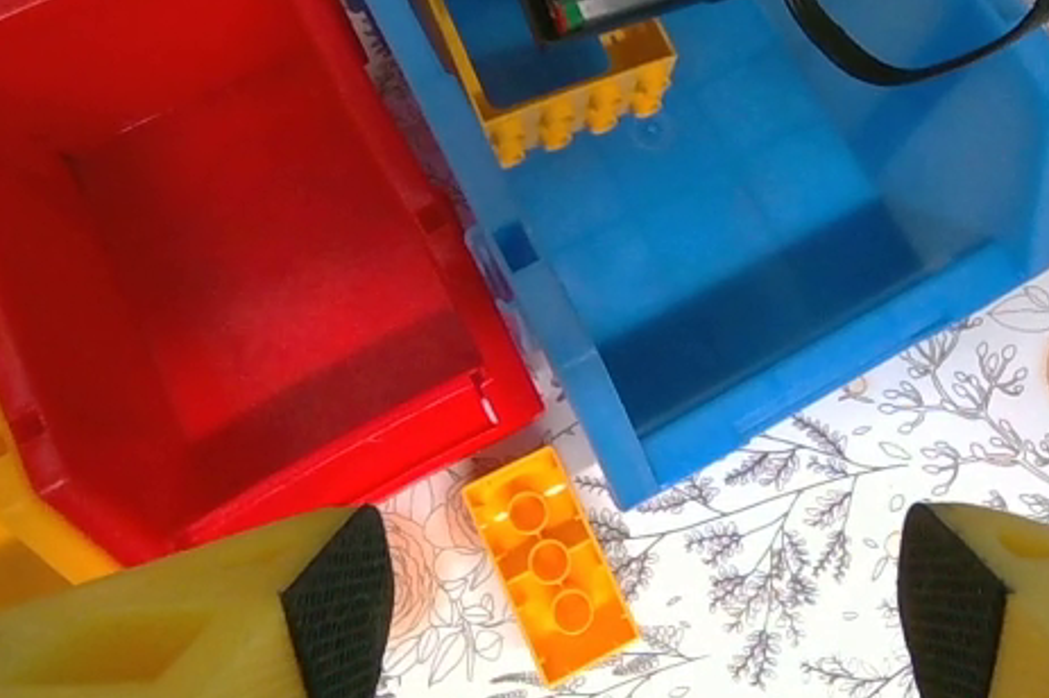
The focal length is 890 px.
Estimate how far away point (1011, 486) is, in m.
0.303
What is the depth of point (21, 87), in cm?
27.4
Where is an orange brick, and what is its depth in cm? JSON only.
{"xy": [549, 558], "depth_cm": 27.0}
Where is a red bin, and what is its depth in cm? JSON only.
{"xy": [191, 268], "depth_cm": 30.7}
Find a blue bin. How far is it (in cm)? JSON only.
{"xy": [848, 370], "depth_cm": 25.5}
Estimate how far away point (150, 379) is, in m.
0.287
